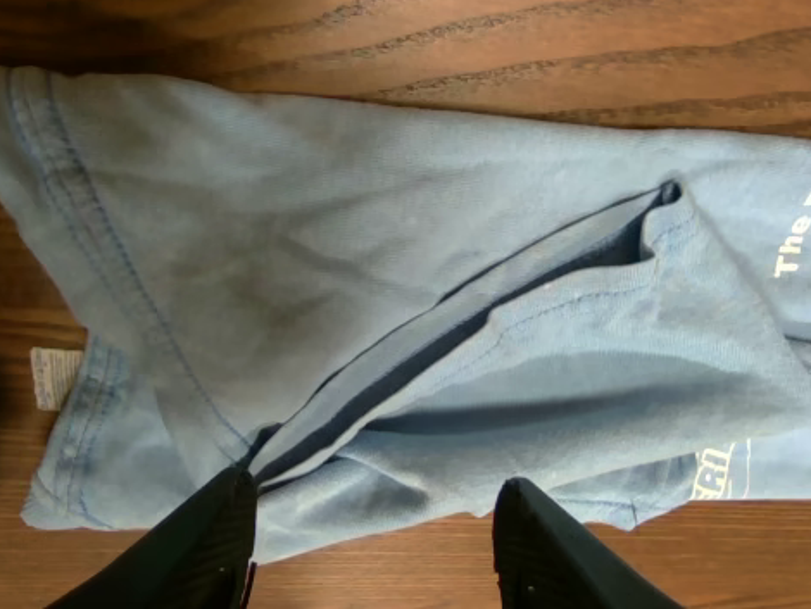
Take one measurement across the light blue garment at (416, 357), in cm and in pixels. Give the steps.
Real size ≈ 13.8 cm
Opposite edges: (400, 526), (440, 112)
Apparent size = √((440 - 400)² + (526 - 112)²) = 416 px
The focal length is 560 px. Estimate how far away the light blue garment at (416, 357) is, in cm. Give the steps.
Depth = focal length · real size / apparent size = 560 · 13.8 / 416 = 18.6 cm
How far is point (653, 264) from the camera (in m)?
0.181
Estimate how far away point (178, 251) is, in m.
0.164
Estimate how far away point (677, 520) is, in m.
0.269
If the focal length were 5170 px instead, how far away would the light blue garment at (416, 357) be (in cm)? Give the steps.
Depth = focal length · real size / apparent size = 5170 · 13.8 / 416 = 171.5 cm
